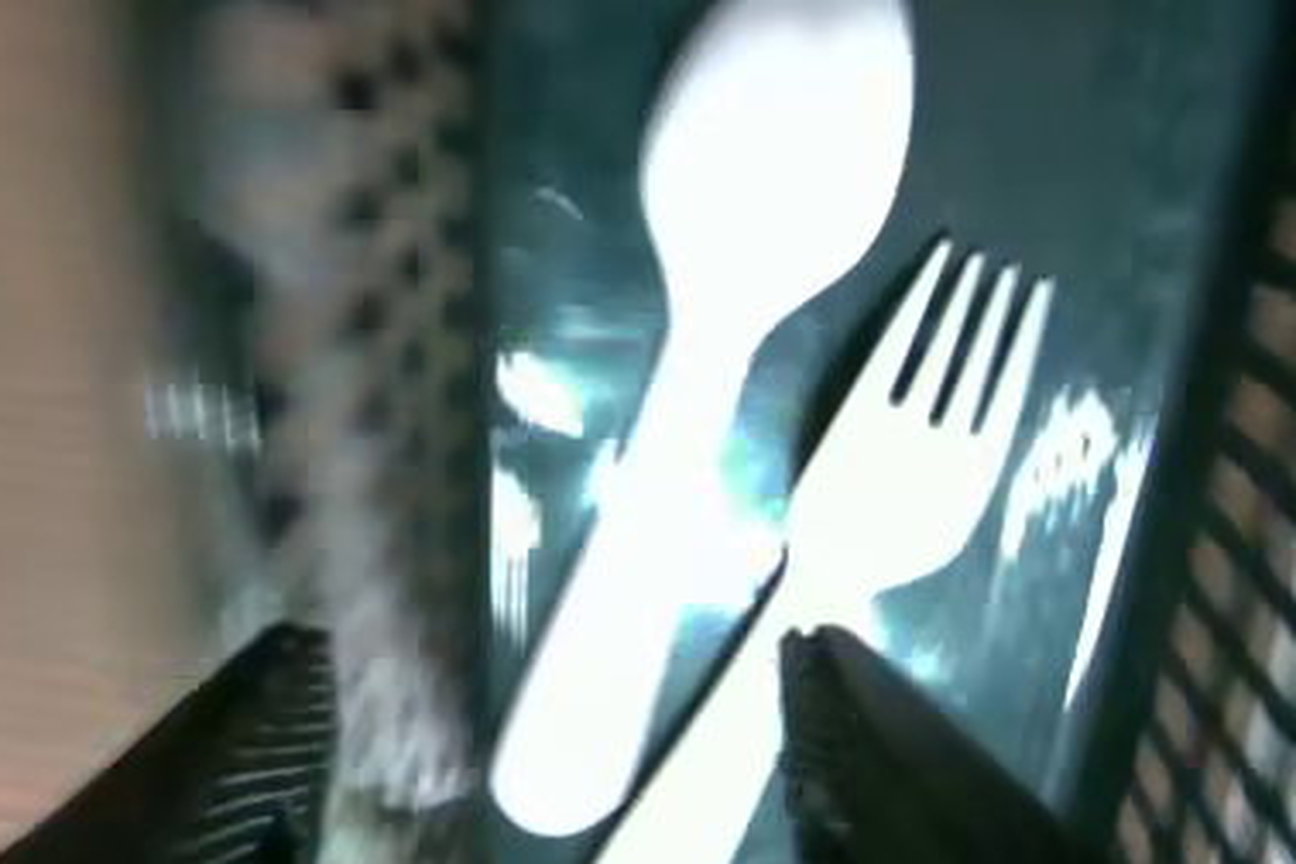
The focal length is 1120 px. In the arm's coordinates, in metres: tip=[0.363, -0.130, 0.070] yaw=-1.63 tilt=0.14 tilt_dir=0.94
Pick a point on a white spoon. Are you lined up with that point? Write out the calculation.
White spoon: pixel (752, 258)
Going straight down, the gripper lands at: (598, 311)
Gap right in the image ≈ 0.023 m
Gap up in the image ≈ 0.010 m
Image right, in the arm's axes = (cos(yaw), sin(yaw)) = (cos(-1.63), sin(-1.63)) = (-0.059, -0.998)
Image up, in the arm's axes = (-sin(yaw), cos(yaw)) = (0.998, -0.059)
Move = gap right * image right + gap up * image up = 0.023 * (-0.059, -0.998) + 0.010 * (0.998, -0.059) = (0.009, -0.024) m
Goal = tip + move = (0.363, -0.130) + (0.009, -0.024) = (0.372, -0.154) m
Distance to move = sqrt(0.009^2 + (-0.024)^2) = 0.026 m
Lined up (within 0.02 m)? 0.026 >= 0.02, so no
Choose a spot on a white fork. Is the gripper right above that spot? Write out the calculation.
White fork: pixel (910, 444)
Going straight down, the gripper lands at: (598, 311)
Gap right in the image ≈ 0.050 m
Gap up in the image ≈ -0.018 m
Image right, in the arm's axes = (cos(yaw), sin(yaw)) = (cos(-1.63), sin(-1.63)) = (-0.059, -0.998)
Image up, in the arm's axes = (-sin(yaw), cos(yaw)) = (0.998, -0.059)
Move = gap right * image right + gap up * image up = 0.050 * (-0.059, -0.998) + (-0.018) * (0.998, -0.059) = (-0.021, -0.049) m
Goal = tip + move = (0.363, -0.130) + (-0.021, -0.049) = (0.342, -0.179) m
Distance to move = sqrt((-0.021)^2 + (-0.049)^2) = 0.053 m
Lined up (within 0.02 m)? 0.053 >= 0.02, so no
